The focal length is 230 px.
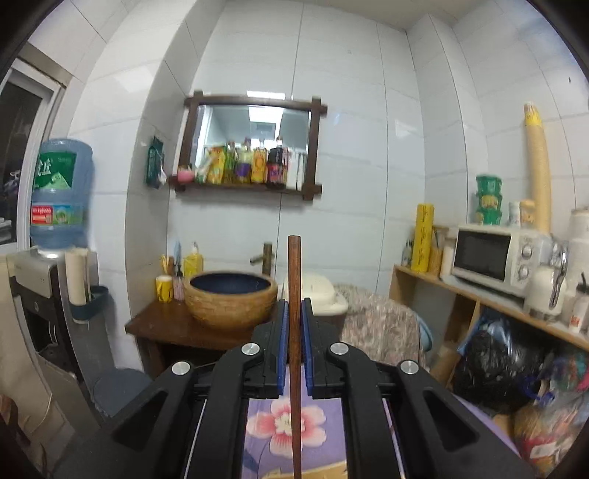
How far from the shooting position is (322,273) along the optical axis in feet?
3.93

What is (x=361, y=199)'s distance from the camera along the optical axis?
118.3cm

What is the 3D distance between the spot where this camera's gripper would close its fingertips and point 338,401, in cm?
44.6

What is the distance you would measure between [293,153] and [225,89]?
572 millimetres

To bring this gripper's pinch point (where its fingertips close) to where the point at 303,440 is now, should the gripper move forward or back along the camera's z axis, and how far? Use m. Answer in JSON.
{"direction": "forward", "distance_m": 0.182}

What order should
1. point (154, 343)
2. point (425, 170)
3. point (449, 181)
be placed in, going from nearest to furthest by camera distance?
point (154, 343) → point (449, 181) → point (425, 170)

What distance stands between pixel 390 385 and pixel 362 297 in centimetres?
91.4

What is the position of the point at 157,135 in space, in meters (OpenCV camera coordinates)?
(-0.604, -0.491, 0.762)

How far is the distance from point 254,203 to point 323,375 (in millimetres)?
1090

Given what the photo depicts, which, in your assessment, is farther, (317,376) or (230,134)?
(230,134)

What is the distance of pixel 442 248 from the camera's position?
996mm

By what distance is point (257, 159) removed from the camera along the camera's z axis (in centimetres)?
99.7

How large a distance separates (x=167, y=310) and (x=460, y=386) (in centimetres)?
122.2

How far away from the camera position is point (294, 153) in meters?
1.05

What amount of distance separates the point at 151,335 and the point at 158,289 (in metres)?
0.30

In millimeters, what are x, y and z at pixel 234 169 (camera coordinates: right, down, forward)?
(-290, -369, 1002)

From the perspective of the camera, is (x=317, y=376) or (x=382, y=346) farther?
(x=382, y=346)

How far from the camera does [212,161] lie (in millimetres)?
969

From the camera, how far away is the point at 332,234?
1.18m

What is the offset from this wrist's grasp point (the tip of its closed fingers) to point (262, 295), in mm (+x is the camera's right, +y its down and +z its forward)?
(-114, 134, 645)

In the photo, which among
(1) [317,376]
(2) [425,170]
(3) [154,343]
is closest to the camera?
(1) [317,376]

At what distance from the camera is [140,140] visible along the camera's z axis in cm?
64.4

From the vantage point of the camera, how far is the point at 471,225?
773mm

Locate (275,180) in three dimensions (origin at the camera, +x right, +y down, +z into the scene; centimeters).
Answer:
(-9.1, -30.1, 98.9)

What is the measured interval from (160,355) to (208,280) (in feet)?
1.31

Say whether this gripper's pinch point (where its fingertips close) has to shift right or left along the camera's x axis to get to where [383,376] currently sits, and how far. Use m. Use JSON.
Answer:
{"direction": "right", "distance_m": 0.031}
